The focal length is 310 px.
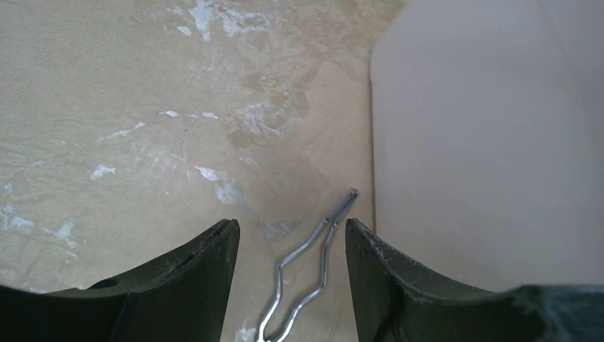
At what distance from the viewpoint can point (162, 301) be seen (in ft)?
0.225

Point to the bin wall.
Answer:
(484, 142)

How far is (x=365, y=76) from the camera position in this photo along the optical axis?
21.6cm

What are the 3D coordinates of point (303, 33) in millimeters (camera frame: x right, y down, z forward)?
(-2, -95, 207)

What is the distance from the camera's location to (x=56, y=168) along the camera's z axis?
17.0cm

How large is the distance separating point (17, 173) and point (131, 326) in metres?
0.169

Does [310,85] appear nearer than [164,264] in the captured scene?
No

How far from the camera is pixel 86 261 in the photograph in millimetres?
172

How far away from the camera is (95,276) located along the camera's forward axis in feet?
0.567

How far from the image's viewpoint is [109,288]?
6.5 cm

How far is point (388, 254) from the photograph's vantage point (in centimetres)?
9.6

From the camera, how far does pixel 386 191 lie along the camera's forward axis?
203 millimetres

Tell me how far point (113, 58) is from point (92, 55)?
1.1 centimetres

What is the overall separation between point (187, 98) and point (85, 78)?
57 millimetres

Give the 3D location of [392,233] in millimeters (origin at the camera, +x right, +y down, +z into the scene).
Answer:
(56, 39, 200)

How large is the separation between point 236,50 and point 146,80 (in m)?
0.057

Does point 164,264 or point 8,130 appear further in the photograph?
point 8,130
